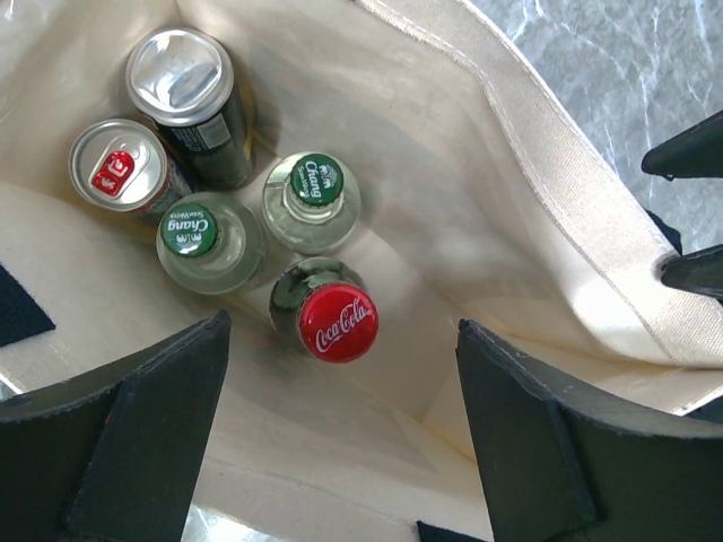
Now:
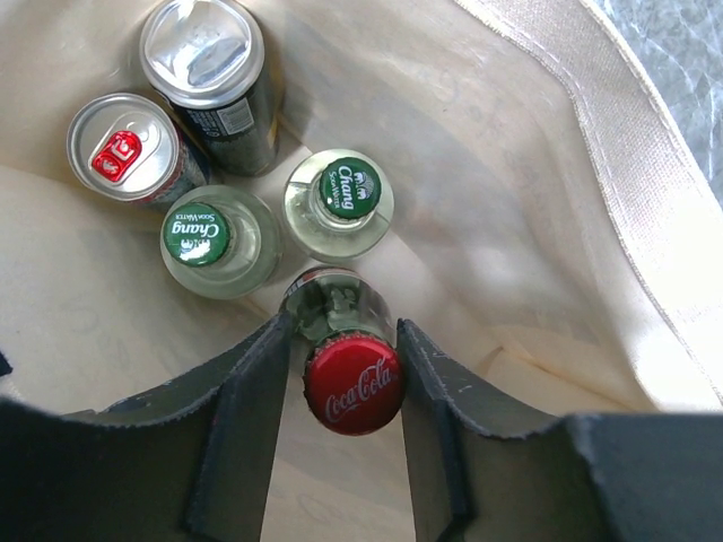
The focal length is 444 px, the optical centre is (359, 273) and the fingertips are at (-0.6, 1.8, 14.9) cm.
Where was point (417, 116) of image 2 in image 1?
[369, 116]
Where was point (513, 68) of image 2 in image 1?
[434, 65]
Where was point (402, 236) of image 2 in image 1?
[375, 229]
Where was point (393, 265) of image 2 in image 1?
[372, 258]
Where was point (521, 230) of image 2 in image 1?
[471, 206]
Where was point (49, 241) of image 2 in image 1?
[63, 243]
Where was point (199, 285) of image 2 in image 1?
[193, 281]
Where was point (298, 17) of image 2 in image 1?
[259, 41]
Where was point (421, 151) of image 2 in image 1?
[379, 147]
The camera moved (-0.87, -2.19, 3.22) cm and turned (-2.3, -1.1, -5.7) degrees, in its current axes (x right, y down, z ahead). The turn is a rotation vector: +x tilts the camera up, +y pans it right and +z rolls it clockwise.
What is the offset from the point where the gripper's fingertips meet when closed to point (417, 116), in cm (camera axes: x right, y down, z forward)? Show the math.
Same point in image 1: (369, 116)
Lens distortion: small
Corrected for the turn = (369, 116) rotated by (2.3, 1.1, 5.7) degrees = (394, 98)
Parallax in x = 394 - 417 = -23 px
Pixels from centre = 394 - 359 = 35 px
Depth = (focal length · move right - pixels from centre · move ahead) / parallax = (444 · (-0.87) - 35 · 3.22) / (-23) = (-386.28 - 112.7) / (-23) = -498.98 / (-23) = 21.7 cm
Right of the camera = (x - centre x) · depth / focal length = (417 - 359) · 21.7 / 444 = 2.8 cm
Down from the camera = (y - centre y) · depth / focal length = (116 - 273) · 21.7 / 444 = -7.7 cm
From the fingertips = (right, down, depth) - fingertips = (2.8, -7.7, 21.7) - (-0.6, 1.8, 14.9) = (3.4, -9.5, 6.8) cm
Between the fingers? no
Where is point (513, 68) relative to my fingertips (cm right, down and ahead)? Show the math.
Same point in image 1: (434, 65)
Lens distortion: small
Corrected for the turn = (434, 65) rotated by (2.3, 1.1, 5.7) degrees = (466, 51)
Parallax in x = 466 - 513 = -47 px
Pixels from centre = 466 - 359 = 107 px
Depth = (focal length · move right - pixels from centre · move ahead) / parallax = (444 · (-0.87) - 107 · 3.22) / (-47) = (-386.28 - 344.54) / (-47) = -730.82 / (-47) = 15.5 cm
Right of the camera = (x - centre x) · depth / focal length = (513 - 359) · 15.5 / 444 = 5.4 cm
Down from the camera = (y - centre y) · depth / focal length = (68 - 273) · 15.5 / 444 = -7.2 cm
From the fingertips = (right, down, depth) - fingertips = (5.4, -7.2, 15.5) - (-0.6, 1.8, 14.9) = (6.0, -9.0, 0.6) cm
Between the fingers? no
